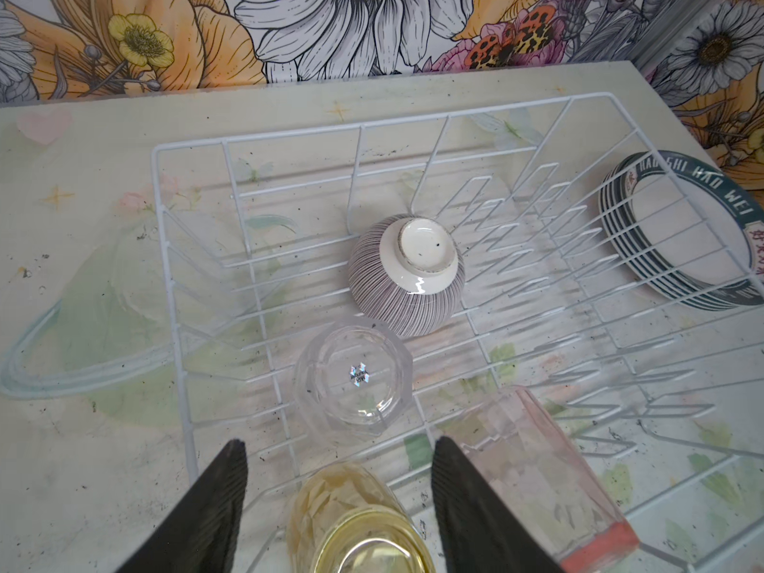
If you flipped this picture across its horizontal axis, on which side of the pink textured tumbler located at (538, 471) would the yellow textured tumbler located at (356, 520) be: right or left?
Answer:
left
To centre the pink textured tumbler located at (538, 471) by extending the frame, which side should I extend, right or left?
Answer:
right
